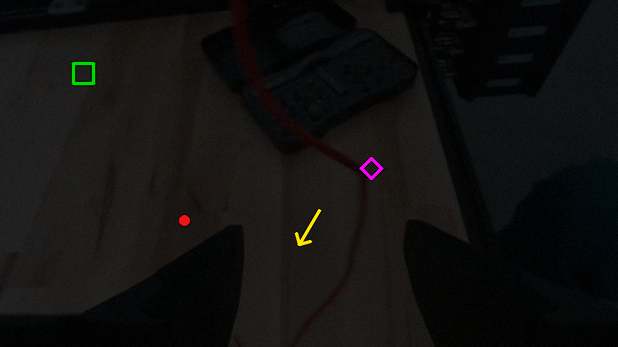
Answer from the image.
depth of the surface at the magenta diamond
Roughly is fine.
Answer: That's 33 centimetres.
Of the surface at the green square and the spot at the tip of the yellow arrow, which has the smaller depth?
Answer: It's the spot at the tip of the yellow arrow.
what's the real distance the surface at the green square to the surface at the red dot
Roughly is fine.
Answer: It's about 25 centimetres.
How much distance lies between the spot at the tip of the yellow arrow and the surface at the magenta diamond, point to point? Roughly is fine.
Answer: Approximately 9 centimetres.
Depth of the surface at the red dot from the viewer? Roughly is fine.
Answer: Approximately 32 centimetres.
